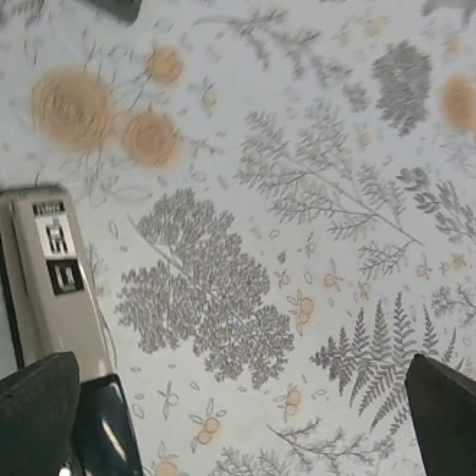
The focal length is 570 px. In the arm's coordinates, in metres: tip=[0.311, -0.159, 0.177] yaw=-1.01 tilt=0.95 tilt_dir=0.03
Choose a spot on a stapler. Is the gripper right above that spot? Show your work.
Stapler: at (46, 274)
Spot straight below the gripper: (95, 323)
Gap right in the picture ≈ -0.018 m
Gap up in the picture ≈ 0.021 m
Picture right, in the arm's axes = (cos(yaw), sin(yaw)) = (cos(-1.01), sin(-1.01)) = (0.532, -0.847)
Picture up, in the arm's axes = (-sin(yaw), cos(yaw)) = (0.847, 0.532)
Move = gap right × picture right + gap up × picture up = -0.018 × (0.532, -0.847) + 0.021 × (0.847, 0.532) = (0.008, 0.026) m
Target = tip + move = (0.311, -0.159) + (0.008, 0.026) = (0.319, -0.133) m
Length of the move = √(0.008² + 0.026²) = 0.027 m
Lined up (within 0.02 m)? 0.027 ≥ 0.02, so no
